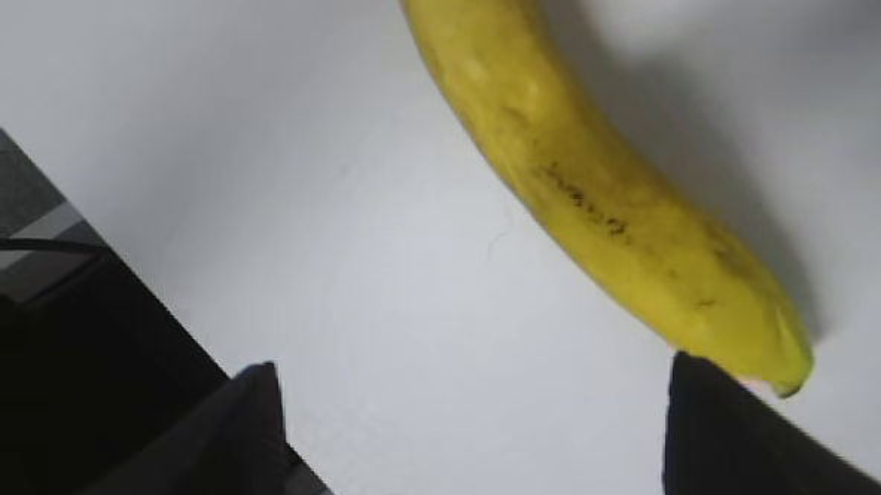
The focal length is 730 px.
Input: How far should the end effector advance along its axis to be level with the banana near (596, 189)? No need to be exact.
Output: It's 3 in.
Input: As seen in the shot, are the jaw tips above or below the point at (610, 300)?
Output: The jaw tips appear below the point at (610, 300) in the shot.
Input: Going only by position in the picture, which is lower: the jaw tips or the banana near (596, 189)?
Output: The jaw tips are lower in the picture.
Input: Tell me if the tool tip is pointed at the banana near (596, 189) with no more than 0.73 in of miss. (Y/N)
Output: N
